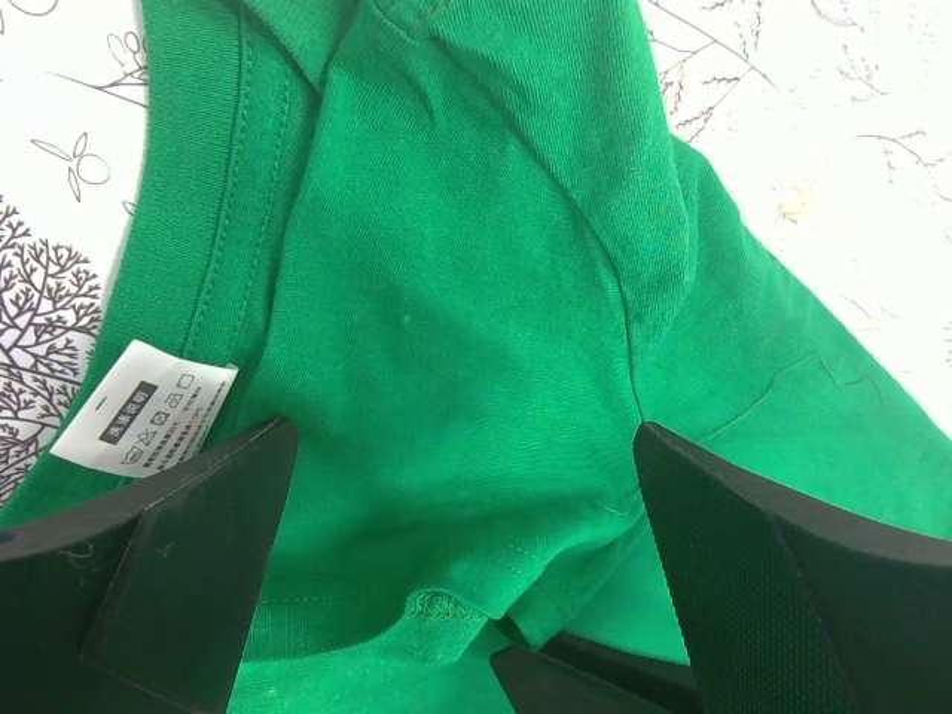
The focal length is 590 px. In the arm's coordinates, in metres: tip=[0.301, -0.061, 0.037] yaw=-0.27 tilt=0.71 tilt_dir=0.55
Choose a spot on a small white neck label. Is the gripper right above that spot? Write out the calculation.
Small white neck label: pixel (146, 420)
Where the gripper would land: (425, 404)
Error right in the picture ≈ -0.068 m
Error up in the picture ≈ 0.012 m, ignoring height (the point only appears below the landing spot because of the viewpoint)
Picture right, in the arm's axes = (cos(yaw), sin(yaw)) = (cos(-0.27), sin(-0.27)) = (0.964, -0.267)
Picture up, in the arm's axes = (-sin(yaw), cos(yaw)) = (0.267, 0.964)
Move = error right × picture right + error up × picture up = -0.068 × (0.964, -0.267) + 0.012 × (0.267, 0.964) = (-0.062, 0.030) m
Goal = tip + move = (0.301, -0.061) + (-0.062, 0.030) = (0.239, -0.031) m
Distance to move = √((-0.062)² + 0.030²) = 0.069 m
Lined up (within 0.02 m)? 0.069 ≥ 0.02, so no
